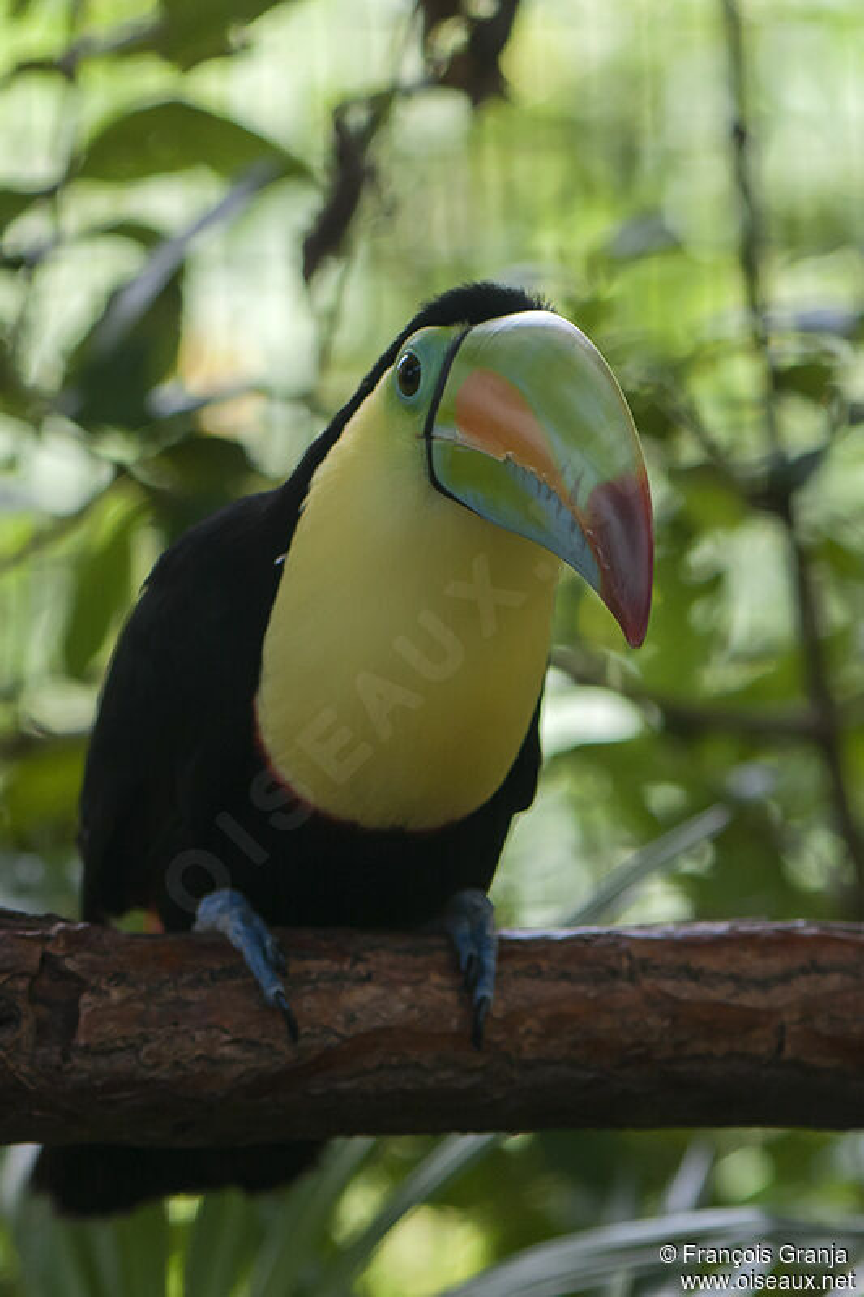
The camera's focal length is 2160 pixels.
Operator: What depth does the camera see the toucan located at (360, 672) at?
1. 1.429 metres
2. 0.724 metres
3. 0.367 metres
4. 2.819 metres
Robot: 2.
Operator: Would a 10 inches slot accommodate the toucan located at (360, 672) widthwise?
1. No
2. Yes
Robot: 2.
